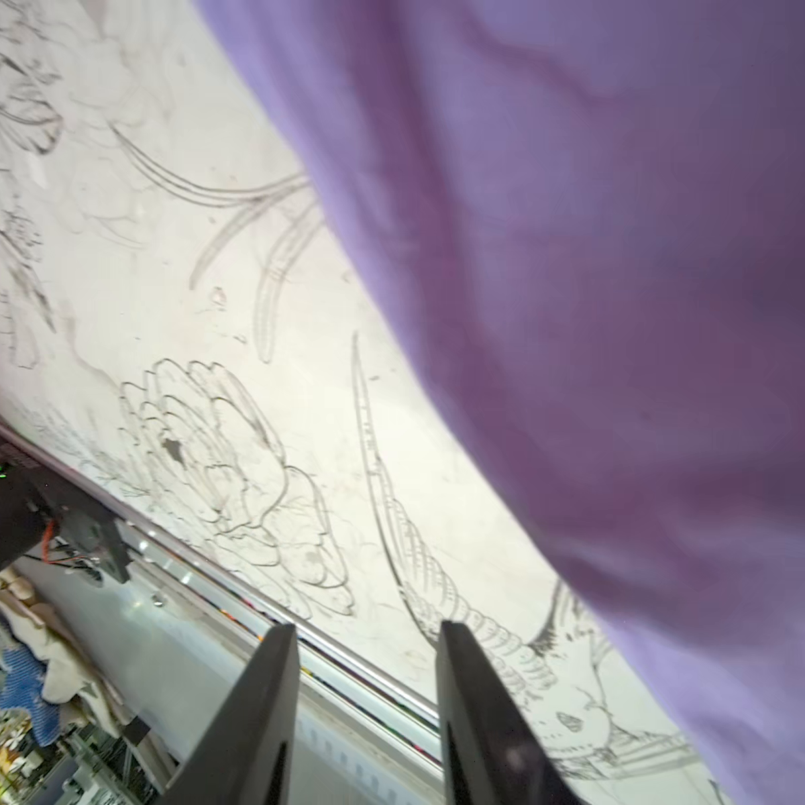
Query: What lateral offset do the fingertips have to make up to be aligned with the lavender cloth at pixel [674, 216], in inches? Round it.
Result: Right by 2 inches.
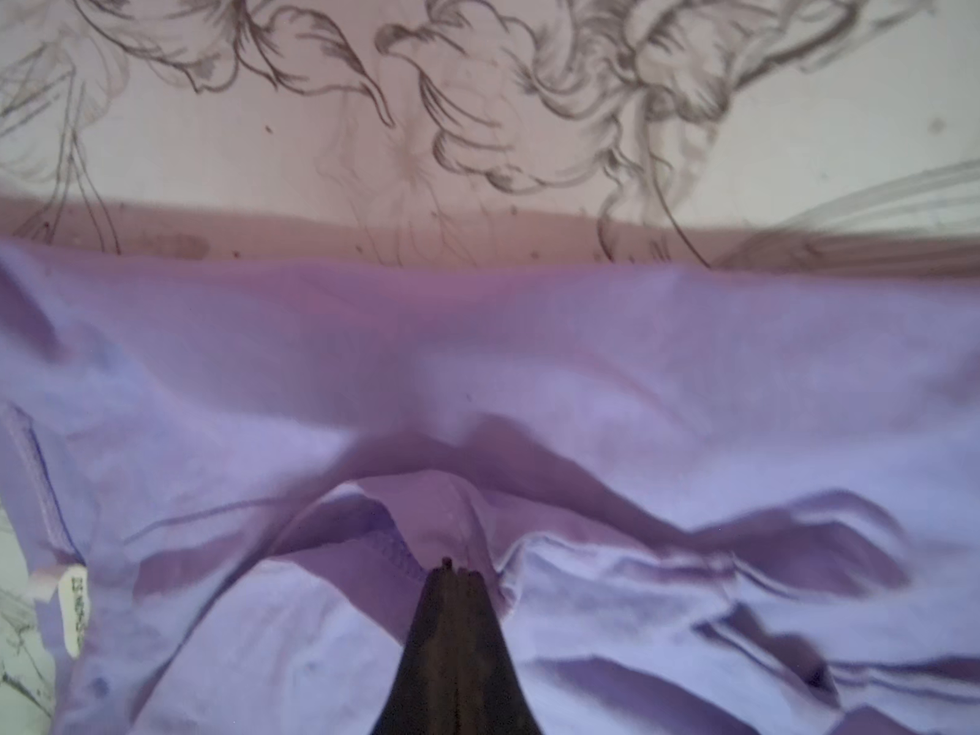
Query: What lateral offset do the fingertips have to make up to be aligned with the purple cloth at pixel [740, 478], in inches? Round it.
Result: Right by 3 inches.
